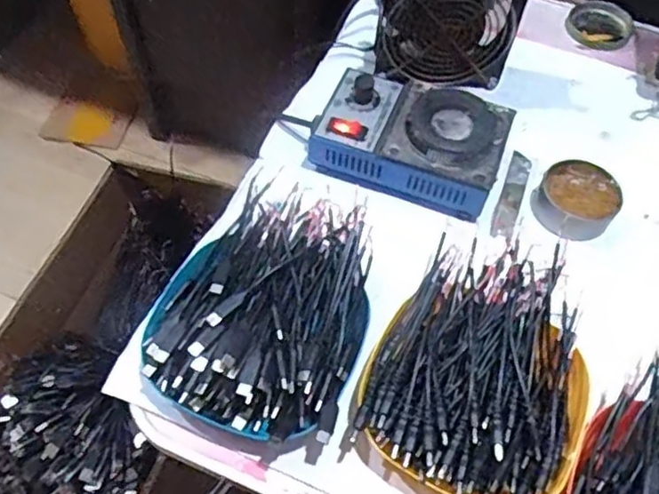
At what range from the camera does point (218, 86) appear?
4.162ft

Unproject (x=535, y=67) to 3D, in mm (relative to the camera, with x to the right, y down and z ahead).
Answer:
(200, -173, 633)

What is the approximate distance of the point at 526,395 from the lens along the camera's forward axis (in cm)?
40.9

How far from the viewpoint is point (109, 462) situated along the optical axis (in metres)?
0.701

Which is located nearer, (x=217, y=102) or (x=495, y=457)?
(x=495, y=457)

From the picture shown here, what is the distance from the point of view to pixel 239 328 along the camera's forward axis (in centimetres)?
41.7

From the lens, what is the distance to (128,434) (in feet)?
2.327

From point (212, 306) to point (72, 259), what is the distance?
55.2cm

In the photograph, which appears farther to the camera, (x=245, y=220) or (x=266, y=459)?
(x=245, y=220)

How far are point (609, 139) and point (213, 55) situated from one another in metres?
0.836

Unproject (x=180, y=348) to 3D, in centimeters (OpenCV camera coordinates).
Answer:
(-9.3, 6.4, 41.2)

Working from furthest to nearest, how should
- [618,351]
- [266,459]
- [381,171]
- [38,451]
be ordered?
[38,451], [381,171], [618,351], [266,459]

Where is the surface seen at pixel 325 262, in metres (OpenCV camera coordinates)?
(-0.002, 0.011, 0.449)

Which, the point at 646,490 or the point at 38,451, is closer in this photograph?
the point at 646,490

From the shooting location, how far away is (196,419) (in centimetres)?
40.6

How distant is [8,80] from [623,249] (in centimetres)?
124.5

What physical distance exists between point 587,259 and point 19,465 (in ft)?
2.014

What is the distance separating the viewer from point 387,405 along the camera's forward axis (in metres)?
0.406

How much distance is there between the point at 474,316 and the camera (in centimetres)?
43.3

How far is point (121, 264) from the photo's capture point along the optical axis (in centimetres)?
93.3

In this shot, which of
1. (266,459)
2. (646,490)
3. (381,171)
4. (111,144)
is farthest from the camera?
(111,144)

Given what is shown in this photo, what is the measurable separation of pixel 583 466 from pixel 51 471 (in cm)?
55.2

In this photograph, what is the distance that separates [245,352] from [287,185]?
0.137m
